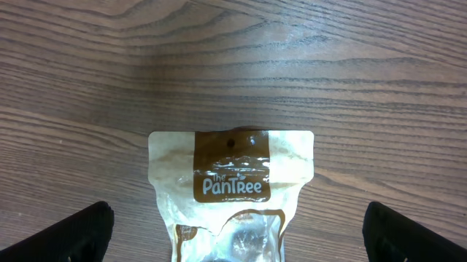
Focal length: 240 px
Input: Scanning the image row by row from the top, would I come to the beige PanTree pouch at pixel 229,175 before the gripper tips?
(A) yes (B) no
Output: A
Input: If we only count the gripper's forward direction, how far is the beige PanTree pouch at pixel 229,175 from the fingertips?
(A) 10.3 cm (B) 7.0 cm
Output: A
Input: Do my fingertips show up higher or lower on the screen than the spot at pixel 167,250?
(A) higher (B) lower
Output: A
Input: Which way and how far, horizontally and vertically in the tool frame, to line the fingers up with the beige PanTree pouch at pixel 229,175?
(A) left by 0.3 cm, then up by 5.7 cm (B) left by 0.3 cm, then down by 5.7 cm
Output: B
